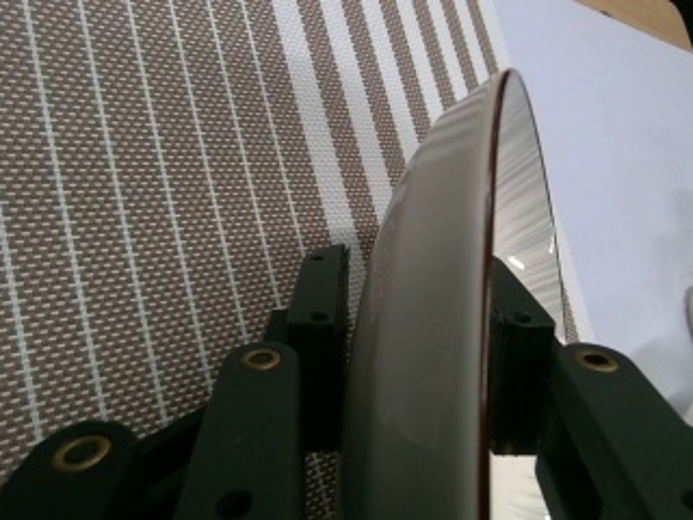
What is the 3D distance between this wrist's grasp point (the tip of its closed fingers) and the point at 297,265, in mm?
45

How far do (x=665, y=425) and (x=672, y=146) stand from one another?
1.364ft

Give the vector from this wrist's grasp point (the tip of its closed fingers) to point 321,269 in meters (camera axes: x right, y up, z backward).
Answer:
(-0.018, 0.005, 0.011)

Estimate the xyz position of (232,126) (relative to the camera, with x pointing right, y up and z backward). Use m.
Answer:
(-0.035, 0.041, -0.147)

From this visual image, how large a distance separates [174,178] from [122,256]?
0.087 ft

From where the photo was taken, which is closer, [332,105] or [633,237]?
[332,105]

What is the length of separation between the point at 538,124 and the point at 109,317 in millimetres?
237

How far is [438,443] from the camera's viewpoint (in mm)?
57

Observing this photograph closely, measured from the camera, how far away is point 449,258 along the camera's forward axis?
0.214ft

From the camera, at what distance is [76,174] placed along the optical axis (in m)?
0.118

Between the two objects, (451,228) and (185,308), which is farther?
(185,308)

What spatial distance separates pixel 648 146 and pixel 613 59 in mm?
71

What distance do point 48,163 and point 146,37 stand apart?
4.8 cm

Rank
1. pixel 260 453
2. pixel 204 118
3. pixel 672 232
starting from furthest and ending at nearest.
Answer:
1. pixel 672 232
2. pixel 204 118
3. pixel 260 453

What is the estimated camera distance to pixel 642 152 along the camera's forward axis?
0.340 metres

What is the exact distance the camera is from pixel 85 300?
0.113 m

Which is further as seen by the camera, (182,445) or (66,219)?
(66,219)

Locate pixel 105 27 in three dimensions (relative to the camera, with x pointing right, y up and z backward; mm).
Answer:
(-67, 64, -131)

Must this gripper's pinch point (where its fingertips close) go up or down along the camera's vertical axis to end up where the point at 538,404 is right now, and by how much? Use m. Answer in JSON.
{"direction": "down", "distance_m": 0.017}

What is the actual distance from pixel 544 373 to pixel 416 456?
32 mm

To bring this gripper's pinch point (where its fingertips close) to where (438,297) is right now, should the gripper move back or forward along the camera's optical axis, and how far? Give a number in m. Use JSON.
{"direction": "back", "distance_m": 0.049}

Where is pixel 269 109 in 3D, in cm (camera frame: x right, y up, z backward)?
(-2.5, 5.0, -15.6)

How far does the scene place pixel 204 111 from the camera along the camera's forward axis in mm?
142

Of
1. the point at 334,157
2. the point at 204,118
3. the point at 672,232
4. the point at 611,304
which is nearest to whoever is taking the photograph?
the point at 204,118

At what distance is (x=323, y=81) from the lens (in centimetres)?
17.3

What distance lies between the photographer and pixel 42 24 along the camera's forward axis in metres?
0.121

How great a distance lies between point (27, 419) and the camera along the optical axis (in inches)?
3.99
